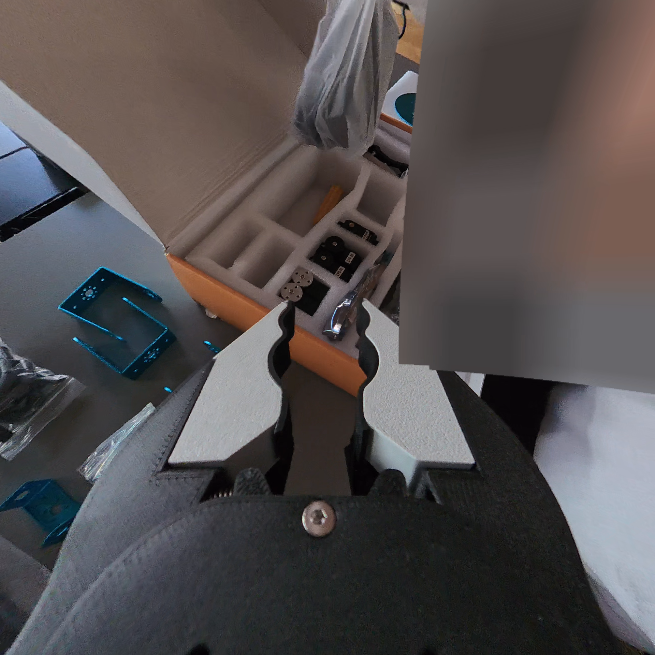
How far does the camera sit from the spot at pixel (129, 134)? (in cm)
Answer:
23.6 cm
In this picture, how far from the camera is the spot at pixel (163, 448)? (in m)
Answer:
0.066 m
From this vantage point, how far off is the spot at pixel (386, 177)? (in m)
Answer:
0.342 m
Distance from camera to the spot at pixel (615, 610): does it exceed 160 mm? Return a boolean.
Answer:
true
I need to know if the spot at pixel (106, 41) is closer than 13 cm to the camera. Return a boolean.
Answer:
false
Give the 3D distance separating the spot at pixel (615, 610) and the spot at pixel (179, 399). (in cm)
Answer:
42.7 cm
